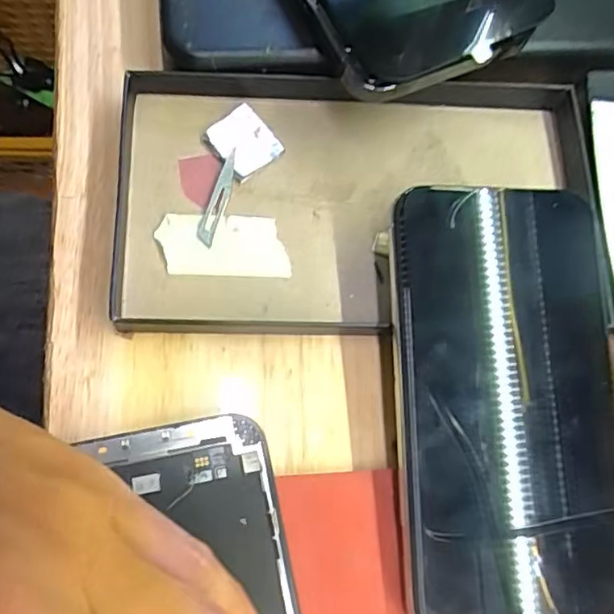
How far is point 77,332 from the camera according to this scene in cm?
19.8

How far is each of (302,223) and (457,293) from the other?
64 millimetres

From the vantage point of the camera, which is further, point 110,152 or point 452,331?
point 110,152

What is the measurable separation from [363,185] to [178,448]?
11.8 centimetres

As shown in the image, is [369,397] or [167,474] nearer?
[167,474]

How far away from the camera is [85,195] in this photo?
215 millimetres

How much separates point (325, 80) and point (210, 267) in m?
0.08

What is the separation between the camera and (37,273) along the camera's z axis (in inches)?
11.89

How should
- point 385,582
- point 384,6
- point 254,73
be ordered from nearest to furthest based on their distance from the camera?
point 385,582, point 254,73, point 384,6

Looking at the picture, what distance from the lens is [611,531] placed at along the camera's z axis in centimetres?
18.0

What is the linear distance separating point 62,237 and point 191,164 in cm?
5.5

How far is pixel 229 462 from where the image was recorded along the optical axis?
0.18 meters

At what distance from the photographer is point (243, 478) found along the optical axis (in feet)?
0.60

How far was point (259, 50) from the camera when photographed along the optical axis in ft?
0.72

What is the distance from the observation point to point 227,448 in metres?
0.18

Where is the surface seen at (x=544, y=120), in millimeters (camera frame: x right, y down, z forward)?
(93, -73, 243)

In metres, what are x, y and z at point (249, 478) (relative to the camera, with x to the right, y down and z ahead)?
(-0.018, 0.054, 0.182)

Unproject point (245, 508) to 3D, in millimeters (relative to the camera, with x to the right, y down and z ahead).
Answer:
(-19, 63, 179)

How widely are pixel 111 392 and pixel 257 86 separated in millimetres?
126

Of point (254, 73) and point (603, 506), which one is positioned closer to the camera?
point (603, 506)

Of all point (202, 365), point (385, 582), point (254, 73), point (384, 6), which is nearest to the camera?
point (385, 582)

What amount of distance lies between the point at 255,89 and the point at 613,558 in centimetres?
19.8

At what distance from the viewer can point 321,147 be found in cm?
23.0
